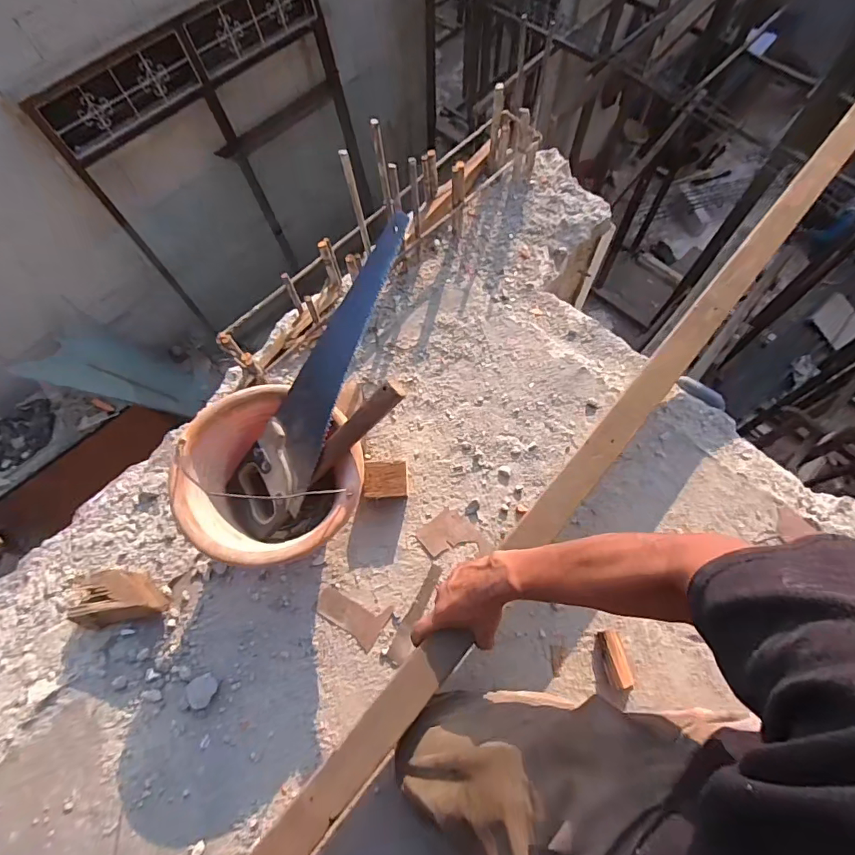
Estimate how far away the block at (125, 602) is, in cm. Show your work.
Endpoints: (67, 616), (167, 594)
Real size: about 15.7 cm
Size in pixels = sqrt((167 - 67)^2 + (616 - 594)^2) = 102 px
Focal length: about 470 px
Distance from the camera = focal length * real size / size in pixels = 470 * 15.7 / 102 = 72.3 cm
